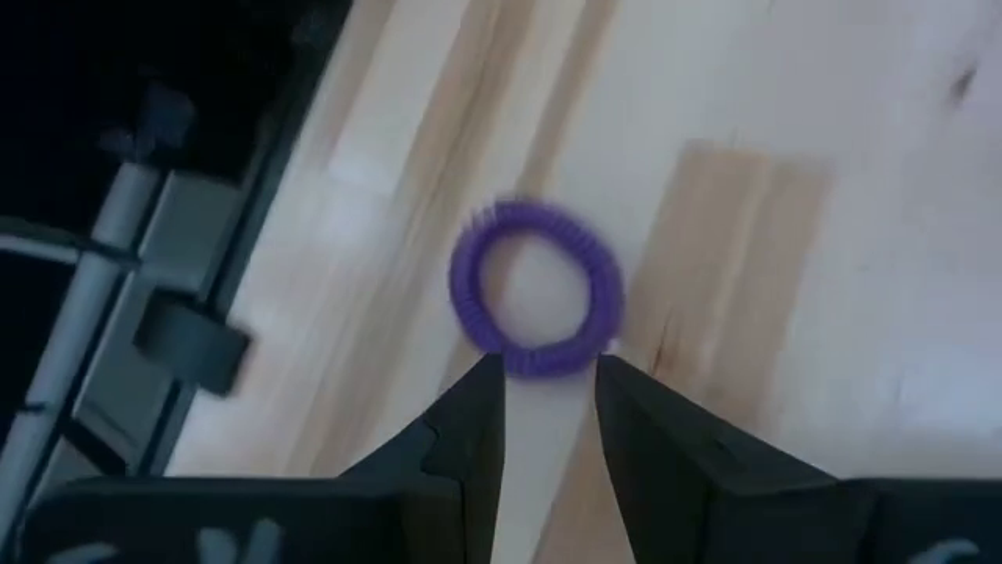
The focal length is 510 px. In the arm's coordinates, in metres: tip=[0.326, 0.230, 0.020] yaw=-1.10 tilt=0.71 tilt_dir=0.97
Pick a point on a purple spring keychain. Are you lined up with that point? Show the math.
Purple spring keychain: pixel (517, 216)
Spot straight below the gripper: (585, 381)
Gap right in the image ≈ -0.017 m
Gap up in the image ≈ 0.048 m
Image right, in the arm's axes = (cos(yaw), sin(yaw)) = (cos(-1.10), sin(-1.10)) = (0.454, -0.891)
Image up, in the arm's axes = (-sin(yaw), cos(yaw)) = (0.891, 0.454)
Move = gap right * image right + gap up * image up = -0.017 * (0.454, -0.891) + 0.048 * (0.891, 0.454) = (0.035, 0.037) m
Goal = tip + move = (0.326, 0.230) + (0.035, 0.037) = (0.361, 0.267) m
Length of the move = sqrt(0.035^2 + 0.037^2) = 0.051 m
Lined up (within 0.02 m)? 0.051 >= 0.02, so no
